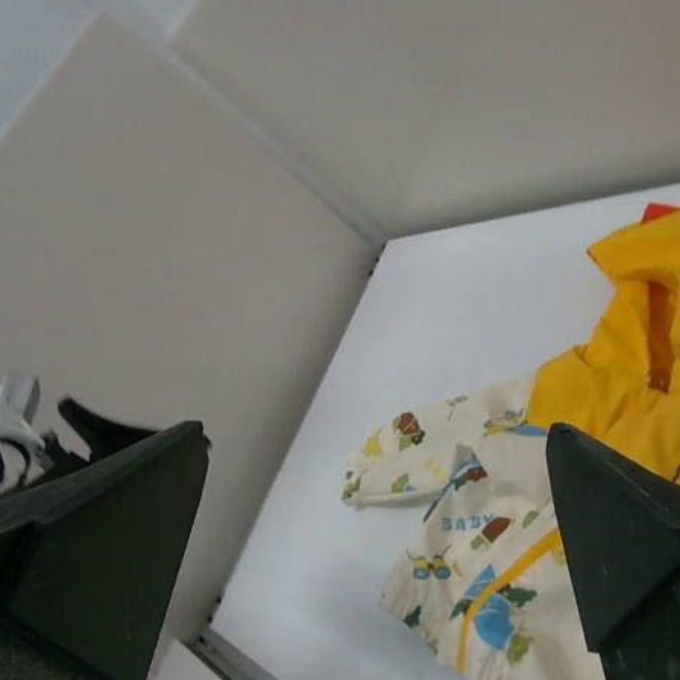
Question: From the wrist camera, does the yellow strip at pixel (x=527, y=562) show up left or right of the gripper?
Answer: Right.

Question: Looking down the gripper's axis, how far ahead of the tips is the yellow strip at pixel (x=527, y=562), in millimeters?
Answer: 128 mm.

